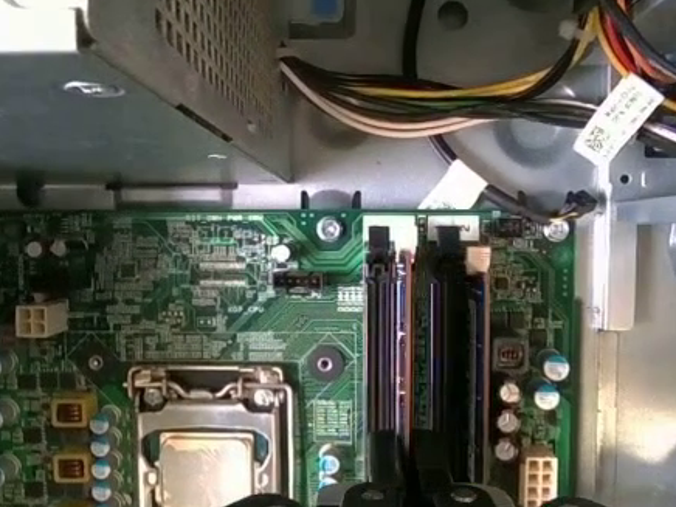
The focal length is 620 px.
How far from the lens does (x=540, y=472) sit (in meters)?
0.19

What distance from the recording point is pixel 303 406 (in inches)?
7.85

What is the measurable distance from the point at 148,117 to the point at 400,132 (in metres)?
0.12

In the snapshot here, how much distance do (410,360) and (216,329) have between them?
0.07 meters

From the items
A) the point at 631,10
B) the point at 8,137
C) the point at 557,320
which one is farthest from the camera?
the point at 557,320

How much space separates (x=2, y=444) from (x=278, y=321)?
101 mm

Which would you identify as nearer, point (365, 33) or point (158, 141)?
point (158, 141)

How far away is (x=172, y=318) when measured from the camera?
20.0 centimetres

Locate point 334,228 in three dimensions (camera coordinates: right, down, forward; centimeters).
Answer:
(-0.1, -0.8, 19.6)

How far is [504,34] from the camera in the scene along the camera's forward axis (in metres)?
0.20

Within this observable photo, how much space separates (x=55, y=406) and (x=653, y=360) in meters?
0.20

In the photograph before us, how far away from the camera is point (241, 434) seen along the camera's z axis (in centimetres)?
19.6

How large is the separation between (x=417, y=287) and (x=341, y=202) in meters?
0.04

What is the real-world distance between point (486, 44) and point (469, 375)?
10.9 cm

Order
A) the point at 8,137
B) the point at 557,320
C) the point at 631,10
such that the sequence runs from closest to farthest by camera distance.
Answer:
the point at 8,137
the point at 631,10
the point at 557,320

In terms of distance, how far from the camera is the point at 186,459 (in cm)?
19.7

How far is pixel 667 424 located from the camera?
0.694ft

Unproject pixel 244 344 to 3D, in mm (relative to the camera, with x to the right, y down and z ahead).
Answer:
(-30, 30, 199)

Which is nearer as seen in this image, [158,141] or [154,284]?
[158,141]

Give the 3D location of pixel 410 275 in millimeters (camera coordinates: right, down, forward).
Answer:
(21, 6, 175)

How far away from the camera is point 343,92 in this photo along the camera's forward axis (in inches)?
7.29

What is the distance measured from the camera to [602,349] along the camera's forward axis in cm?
20.8
